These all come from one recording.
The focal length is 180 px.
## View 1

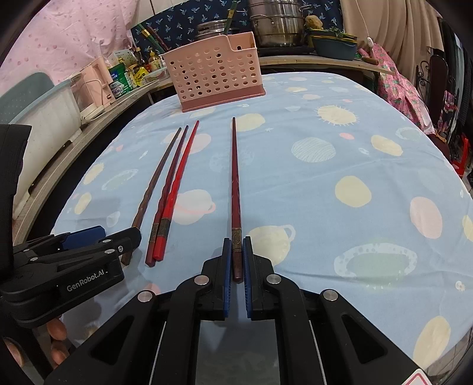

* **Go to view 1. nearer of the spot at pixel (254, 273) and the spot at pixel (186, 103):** the spot at pixel (254, 273)
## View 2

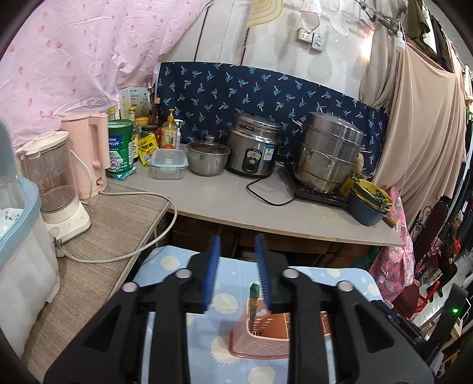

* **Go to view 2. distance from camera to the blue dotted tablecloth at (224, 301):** 13.3 inches
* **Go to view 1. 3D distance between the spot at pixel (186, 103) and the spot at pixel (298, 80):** 11.5 inches
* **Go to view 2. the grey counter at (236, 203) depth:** 24.6 inches
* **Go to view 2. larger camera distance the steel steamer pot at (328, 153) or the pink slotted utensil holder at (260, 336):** the steel steamer pot
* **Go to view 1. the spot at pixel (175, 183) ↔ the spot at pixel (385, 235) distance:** 8.1 inches
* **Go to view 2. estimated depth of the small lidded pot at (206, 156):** 27.9 inches
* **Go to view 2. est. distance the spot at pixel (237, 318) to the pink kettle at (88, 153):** 21.5 inches
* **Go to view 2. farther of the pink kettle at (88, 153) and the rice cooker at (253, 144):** the rice cooker
